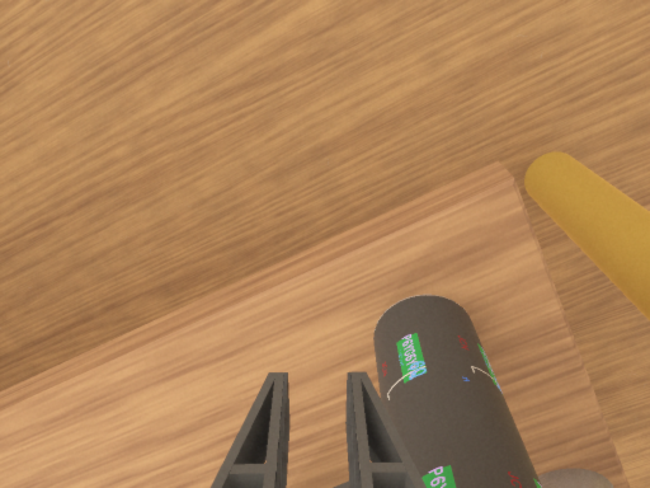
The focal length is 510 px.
Distance between pixel 536,371 and the can located at 447,398 please
Give it in inches.
Answer:
roughly 4.7 inches
How much is the distance from pixel 566,243 to pixel 606,136? Give it in inches.
Answer:
roughly 7.7 inches
How far away from the viewer does the can located at 447,398 sit? Give it in inches.
Answer:
roughly 7.7 inches
Is pixel 566,243 more in the foreground than pixel 536,371? Answer yes or no.
Answer:
no
What is the depth value of pixel 606,136? Give it in inches.
Answer:
roughly 33.0 inches
